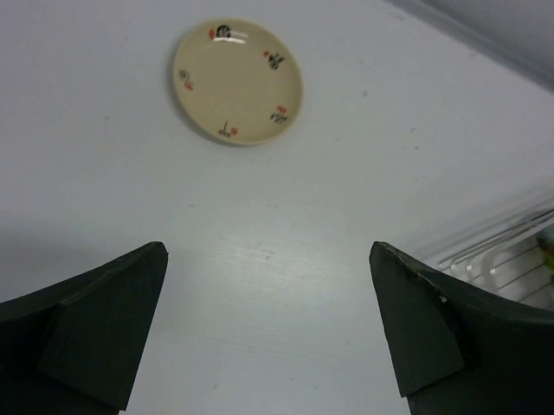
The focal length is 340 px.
Q: From pixel column 508, row 130, how far is pixel column 74, row 337, in cm? Roughly is fine.
A: 67 cm
Q: Is pixel column 117, row 280 more remote from the camera than pixel column 298, row 24? (Y/N)
A: N.
Q: Work out how far pixel column 370, row 271 is from pixel column 117, row 280. I need it in cm. Roughly is fine.
A: About 36 cm, straight-line.
Q: Give me the depth of pixel column 48, row 340. I need it in cm. Roughly is fine.
A: Pixel column 48, row 340 sits about 7 cm away.
